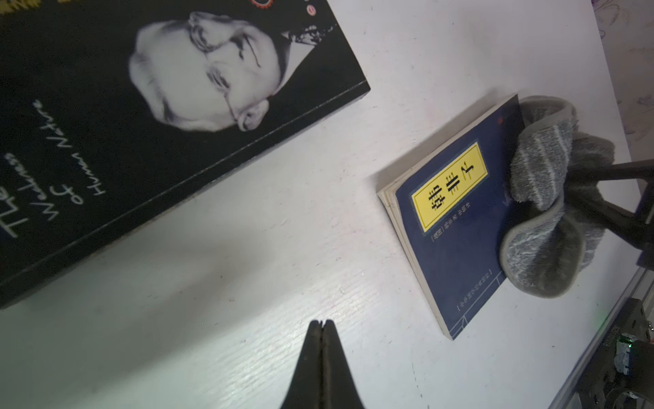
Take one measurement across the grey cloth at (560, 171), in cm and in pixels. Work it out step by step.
Actual size: about 17.4 cm
Opposite edges: (544, 296), (569, 103)
Apparent size = sqrt((569 - 544)^2 + (296 - 103)^2) = 195 px
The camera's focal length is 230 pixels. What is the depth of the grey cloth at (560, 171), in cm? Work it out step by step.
Depth = focal length * actual size / apparent size = 230 * 17.4 / 195 = 20.5 cm
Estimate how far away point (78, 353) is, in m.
0.101
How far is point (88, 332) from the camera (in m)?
0.102
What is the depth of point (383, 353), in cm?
16.4
